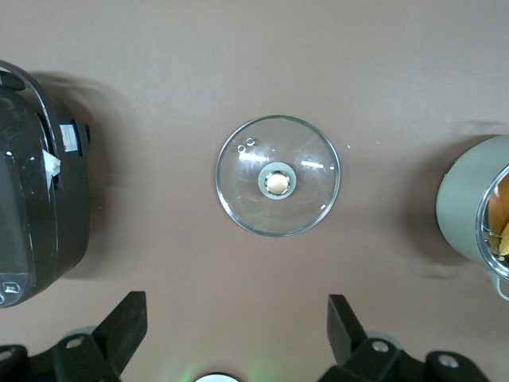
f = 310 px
teleop check: sideways distance from claw to the lid seen at column 278, row 169, in mm?
right by 49
Range to the lid seen at column 278, row 169, in mm? Number only.
563
